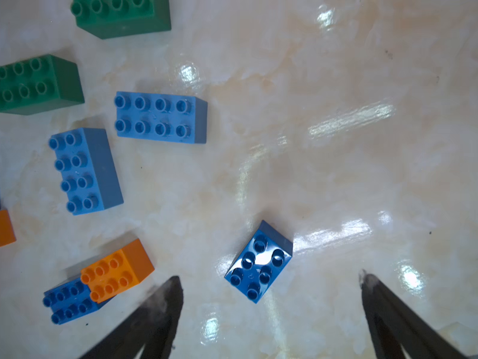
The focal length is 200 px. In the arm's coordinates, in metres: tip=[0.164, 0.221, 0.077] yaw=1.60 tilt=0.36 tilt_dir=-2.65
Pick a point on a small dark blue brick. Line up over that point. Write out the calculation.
Small dark blue brick: pixel (259, 260)
Spot straight below the gripper: (285, 227)
Gap right in the picture ≈ -0.018 m
Gap up in the picture ≈ -0.018 m
Picture right, in the arm's axes = (cos(yaw), sin(yaw)) = (cos(1.60), sin(1.60)) = (-0.029, 1.000)
Picture up, in the arm's axes = (-sin(yaw), cos(yaw)) = (-1.000, -0.029)
Move = gap right × picture right + gap up × picture up = -0.018 × (-0.029, 1.000) + (-0.018) × (-1.000, -0.029) = (0.019, -0.017) m
Goal = tip + move = (0.164, 0.221) + (0.019, -0.017) = (0.183, 0.204) m
Distance to move = √(0.019² + (-0.017)²) = 0.025 m
Lined up before moving (within 0.02 m)? 0.025 ≥ 0.02, so no
